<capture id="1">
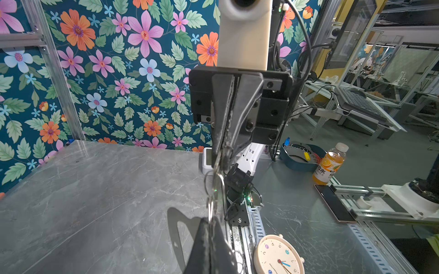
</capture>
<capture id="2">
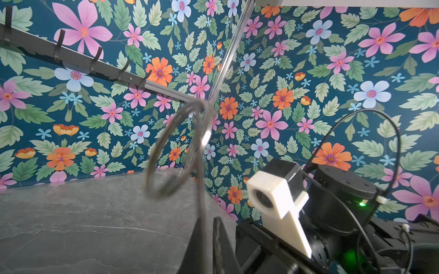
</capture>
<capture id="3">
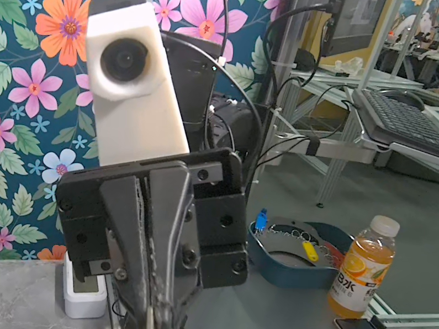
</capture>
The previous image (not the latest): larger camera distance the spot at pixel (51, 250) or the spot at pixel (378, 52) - The spot at pixel (378, 52).
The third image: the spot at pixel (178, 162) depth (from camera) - 191 mm.
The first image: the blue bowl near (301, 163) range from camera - 741 mm.
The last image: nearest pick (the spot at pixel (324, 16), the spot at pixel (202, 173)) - The spot at pixel (202, 173).
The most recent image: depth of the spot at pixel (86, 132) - 697 mm.
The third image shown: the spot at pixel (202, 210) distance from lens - 204 mm.
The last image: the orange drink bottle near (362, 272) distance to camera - 792 mm.
